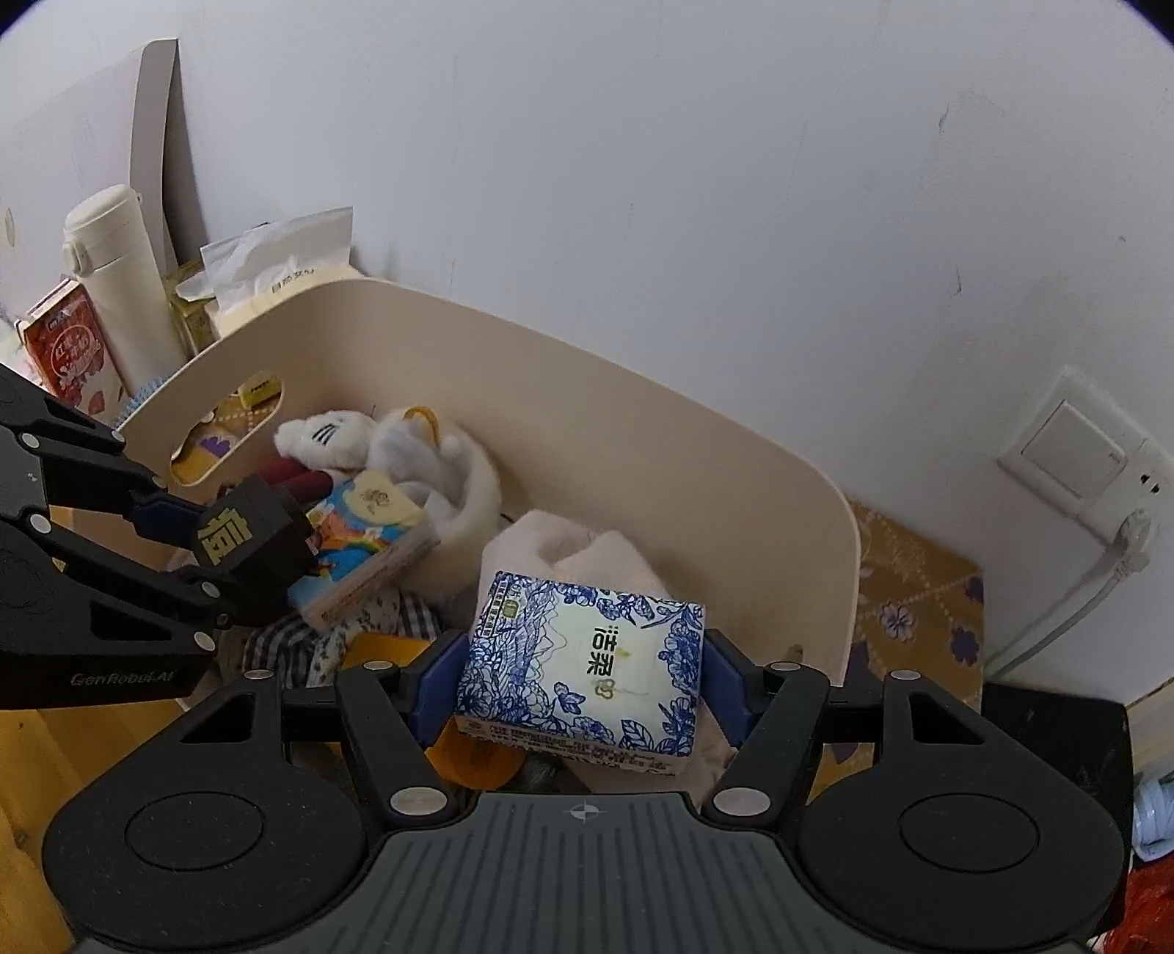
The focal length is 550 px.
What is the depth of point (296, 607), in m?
0.20
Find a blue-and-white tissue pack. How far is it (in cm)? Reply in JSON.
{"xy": [583, 671], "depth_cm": 12.5}
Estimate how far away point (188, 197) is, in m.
0.45
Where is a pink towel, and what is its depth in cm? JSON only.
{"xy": [580, 547], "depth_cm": 20.4}
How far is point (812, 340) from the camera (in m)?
0.33
